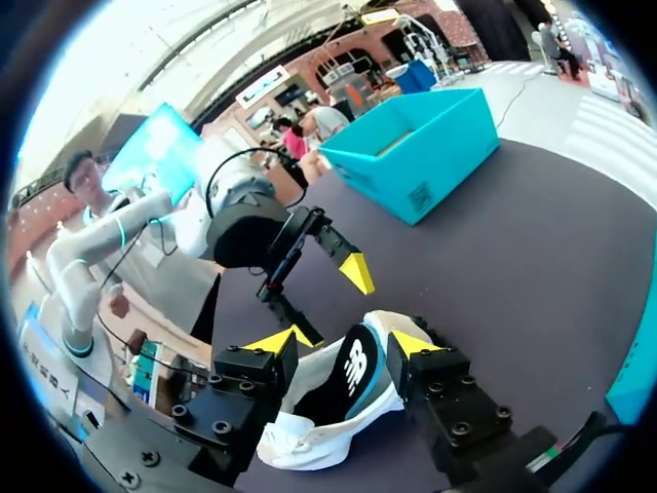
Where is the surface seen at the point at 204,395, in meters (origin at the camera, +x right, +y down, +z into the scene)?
(-0.052, 0.053, 0.055)

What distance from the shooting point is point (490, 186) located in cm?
30.8

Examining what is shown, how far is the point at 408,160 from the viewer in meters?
0.297

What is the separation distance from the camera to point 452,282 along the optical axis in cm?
26.1

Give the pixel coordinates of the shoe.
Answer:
[339, 395]

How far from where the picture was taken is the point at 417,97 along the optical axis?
1.456 ft

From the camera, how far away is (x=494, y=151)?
346 millimetres

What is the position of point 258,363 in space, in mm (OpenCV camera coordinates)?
(-34, 44, 74)

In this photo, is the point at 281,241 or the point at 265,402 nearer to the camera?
the point at 265,402

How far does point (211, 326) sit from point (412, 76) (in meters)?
3.644

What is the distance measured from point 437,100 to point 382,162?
317mm

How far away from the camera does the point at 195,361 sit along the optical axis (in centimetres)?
178.2

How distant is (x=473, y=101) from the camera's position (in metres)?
0.271

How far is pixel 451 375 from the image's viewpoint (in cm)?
6.8

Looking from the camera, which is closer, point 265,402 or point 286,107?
point 265,402

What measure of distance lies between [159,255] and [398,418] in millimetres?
954

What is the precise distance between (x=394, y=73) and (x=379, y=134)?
3.024 m

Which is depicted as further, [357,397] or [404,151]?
[404,151]
